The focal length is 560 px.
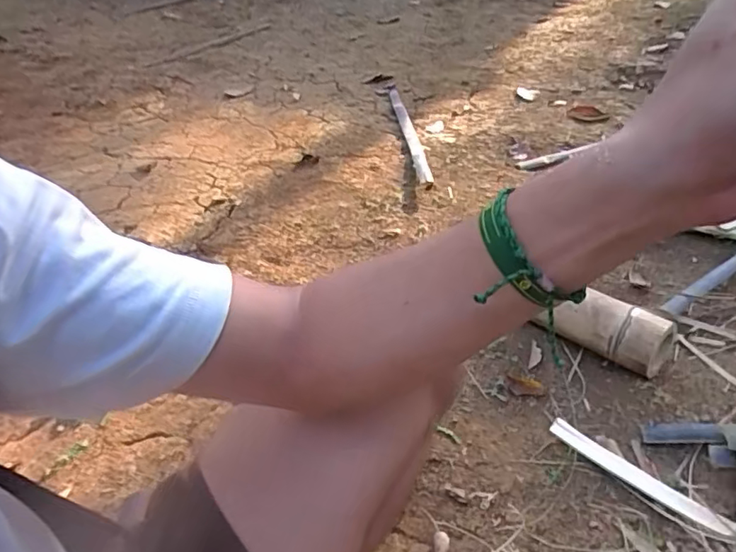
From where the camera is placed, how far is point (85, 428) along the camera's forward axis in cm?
95.8

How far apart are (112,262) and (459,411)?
683mm

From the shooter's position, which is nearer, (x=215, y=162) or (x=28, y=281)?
(x=28, y=281)

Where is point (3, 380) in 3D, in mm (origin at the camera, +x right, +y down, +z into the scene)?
(-175, 51, 286)

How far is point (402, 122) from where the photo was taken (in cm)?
175.4

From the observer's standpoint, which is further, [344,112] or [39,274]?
[344,112]

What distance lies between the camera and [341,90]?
210.1 cm

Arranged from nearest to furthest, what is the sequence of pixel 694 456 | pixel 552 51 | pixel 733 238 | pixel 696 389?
1. pixel 694 456
2. pixel 696 389
3. pixel 733 238
4. pixel 552 51

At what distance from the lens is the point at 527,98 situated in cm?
185.3

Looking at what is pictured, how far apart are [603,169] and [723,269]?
0.946 m

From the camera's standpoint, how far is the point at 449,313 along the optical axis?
28.5 centimetres

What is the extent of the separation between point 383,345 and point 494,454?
22.44 inches

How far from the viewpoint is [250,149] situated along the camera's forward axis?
1.748 metres

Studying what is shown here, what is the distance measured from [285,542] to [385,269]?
22.2 cm

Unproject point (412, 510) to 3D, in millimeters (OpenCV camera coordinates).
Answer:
(62, 317, 751)

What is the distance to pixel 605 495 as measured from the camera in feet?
2.359

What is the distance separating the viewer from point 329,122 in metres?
1.825

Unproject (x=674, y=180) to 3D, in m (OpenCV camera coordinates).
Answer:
(0.121, -0.037, 0.209)

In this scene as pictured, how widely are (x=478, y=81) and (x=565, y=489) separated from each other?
165.2 cm

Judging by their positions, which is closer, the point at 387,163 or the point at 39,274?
the point at 39,274

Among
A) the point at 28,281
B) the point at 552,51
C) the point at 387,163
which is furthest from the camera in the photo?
the point at 552,51

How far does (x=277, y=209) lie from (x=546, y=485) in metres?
0.942

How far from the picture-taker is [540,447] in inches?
31.24
